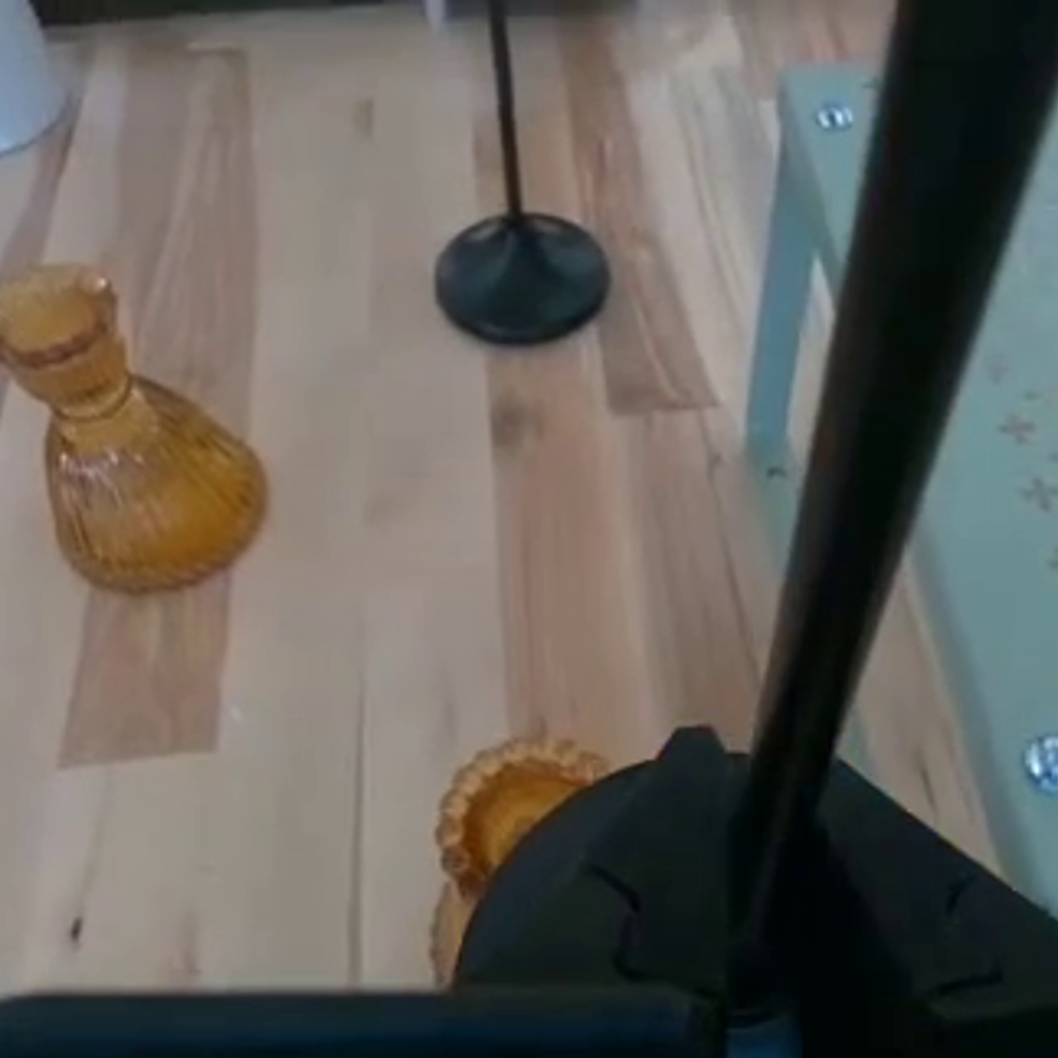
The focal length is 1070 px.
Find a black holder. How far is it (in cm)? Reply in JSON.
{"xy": [525, 263], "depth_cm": 40.6}
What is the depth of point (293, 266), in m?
0.43
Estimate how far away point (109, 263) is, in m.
0.43
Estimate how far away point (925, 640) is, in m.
0.34
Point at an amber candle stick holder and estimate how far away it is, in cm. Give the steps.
Pixel: (155, 473)
Opposite edges: (56, 266), (194, 581)
Span in the image = √((194 - 56)² + (581 - 266)²) = 344 px
True span ≈ 10.1 cm
Distance from the camera = focal length · true span / span in the image = 1070 · 10.1 / 344 = 31.4 cm
